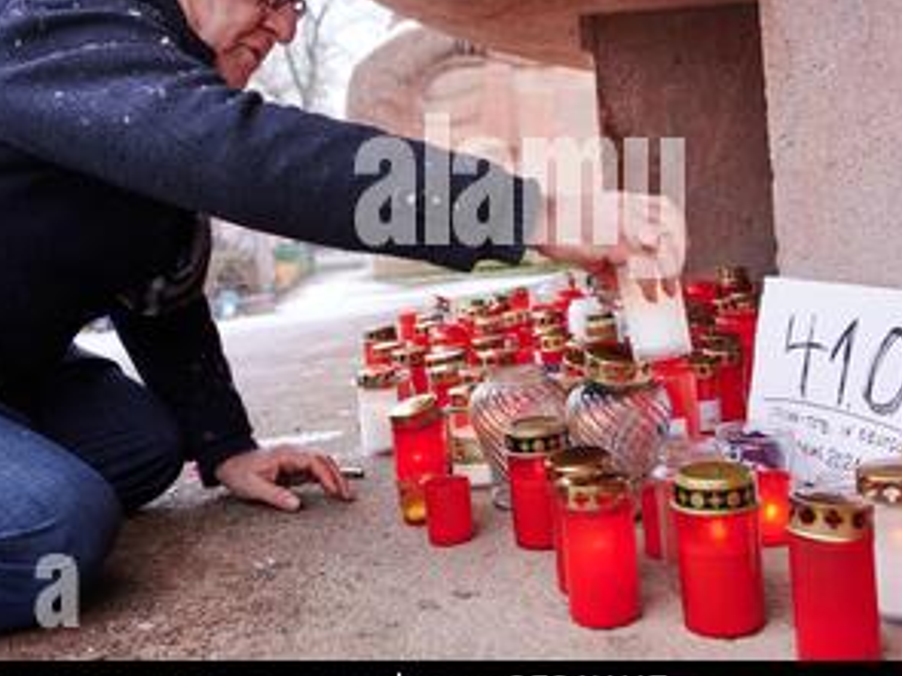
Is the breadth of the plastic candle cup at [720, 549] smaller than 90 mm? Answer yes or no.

Yes

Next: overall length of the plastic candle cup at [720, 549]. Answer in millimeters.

146

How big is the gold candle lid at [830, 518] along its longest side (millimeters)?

62

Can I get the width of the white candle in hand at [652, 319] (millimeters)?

67

